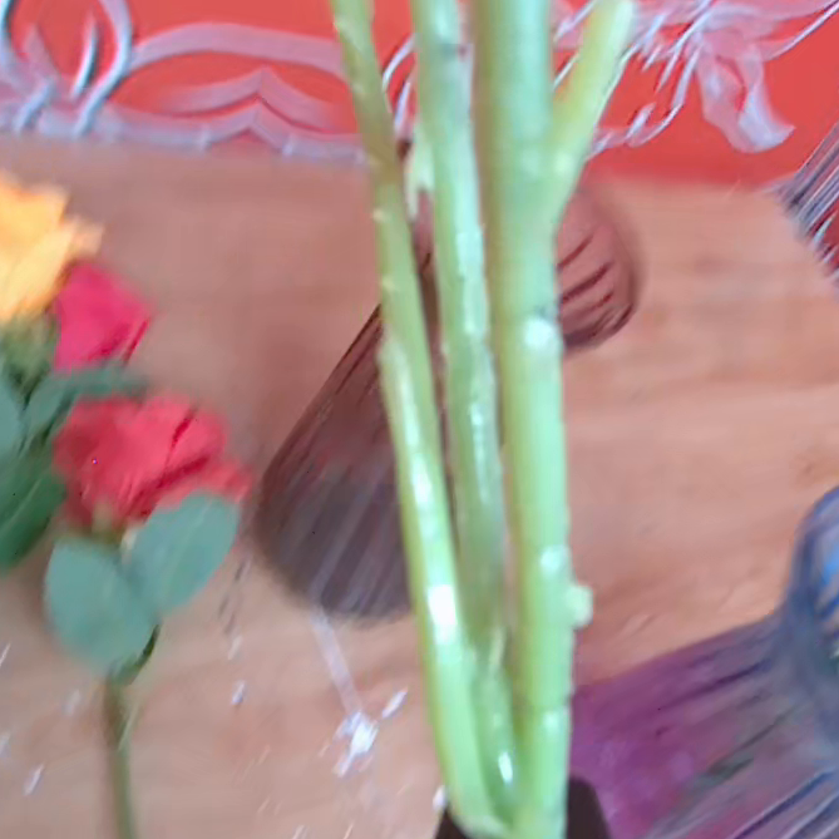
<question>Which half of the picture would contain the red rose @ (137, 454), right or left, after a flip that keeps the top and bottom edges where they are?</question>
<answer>right</answer>
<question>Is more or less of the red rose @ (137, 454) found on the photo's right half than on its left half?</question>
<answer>less</answer>
